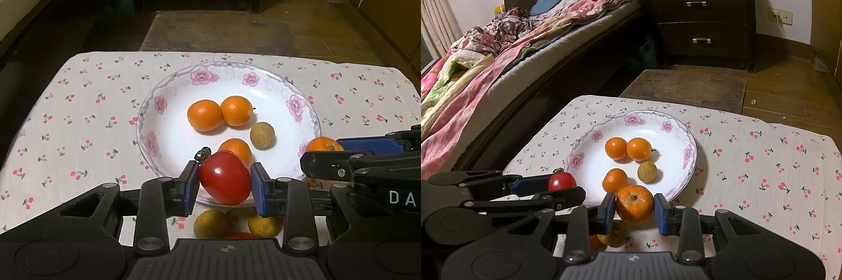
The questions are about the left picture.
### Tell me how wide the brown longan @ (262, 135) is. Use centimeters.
approx. 2.6 cm

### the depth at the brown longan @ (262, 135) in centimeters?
approx. 25.4 cm

